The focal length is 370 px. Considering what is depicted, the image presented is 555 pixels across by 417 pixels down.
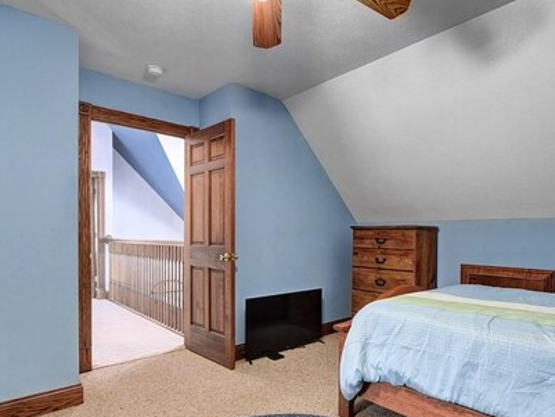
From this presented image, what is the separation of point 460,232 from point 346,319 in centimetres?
164

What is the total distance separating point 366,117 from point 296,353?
2.24 m

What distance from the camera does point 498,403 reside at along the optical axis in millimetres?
1352

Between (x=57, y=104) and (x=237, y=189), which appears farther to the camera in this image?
(x=237, y=189)

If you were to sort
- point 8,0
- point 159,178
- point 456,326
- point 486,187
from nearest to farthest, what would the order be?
point 456,326 → point 8,0 → point 486,187 → point 159,178

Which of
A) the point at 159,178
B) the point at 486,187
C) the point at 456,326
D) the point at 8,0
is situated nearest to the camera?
the point at 456,326

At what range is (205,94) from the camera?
371 cm

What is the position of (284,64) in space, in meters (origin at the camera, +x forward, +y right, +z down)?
(2.97, 0.08, -1.10)

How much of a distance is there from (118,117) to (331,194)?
7.09ft

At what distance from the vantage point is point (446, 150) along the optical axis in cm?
300

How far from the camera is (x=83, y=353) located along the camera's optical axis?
311 cm

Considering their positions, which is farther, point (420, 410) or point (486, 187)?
point (486, 187)

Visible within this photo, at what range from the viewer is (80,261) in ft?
9.95

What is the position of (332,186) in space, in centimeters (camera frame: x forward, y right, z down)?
(418, 66, -24)

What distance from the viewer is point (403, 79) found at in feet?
9.18

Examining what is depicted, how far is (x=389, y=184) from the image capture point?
12.0 ft

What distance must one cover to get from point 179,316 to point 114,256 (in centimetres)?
233

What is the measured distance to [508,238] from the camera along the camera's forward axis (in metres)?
3.10

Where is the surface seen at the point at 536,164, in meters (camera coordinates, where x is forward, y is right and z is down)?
(2.61, 2.00, -0.34)

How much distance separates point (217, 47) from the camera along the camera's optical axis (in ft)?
9.05

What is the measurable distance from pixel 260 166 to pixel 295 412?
7.02 feet

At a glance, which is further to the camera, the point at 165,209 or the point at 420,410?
the point at 165,209

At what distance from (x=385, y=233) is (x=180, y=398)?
2236 millimetres
